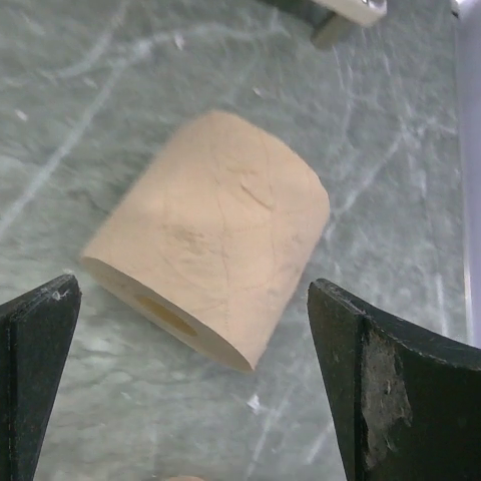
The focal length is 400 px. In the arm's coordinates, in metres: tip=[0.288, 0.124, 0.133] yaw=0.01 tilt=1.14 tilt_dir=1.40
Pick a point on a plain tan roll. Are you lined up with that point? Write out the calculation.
Plain tan roll: at (208, 241)
Where the gripper would land if it went straight down: (176, 289)
Gap right in the picture ≈ 0.015 m
Gap up in the picture ≈ 0.023 m
Picture right, in the arm's axes = (cos(yaw), sin(yaw)) = (cos(0.01), sin(0.01)) = (1.000, 0.010)
Picture up, in the arm's axes = (-sin(yaw), cos(yaw)) = (-0.010, 1.000)
Move = gap right × picture right + gap up × picture up = 0.015 × (1.000, 0.010) + 0.023 × (-0.010, 1.000) = (0.015, 0.023) m
Goal = tip + move = (0.288, 0.124) + (0.015, 0.023) = (0.303, 0.147) m
Distance to move = √(0.015² + 0.023²) = 0.027 m
Lined up (within 0.02 m)? 0.027 ≥ 0.02, so no
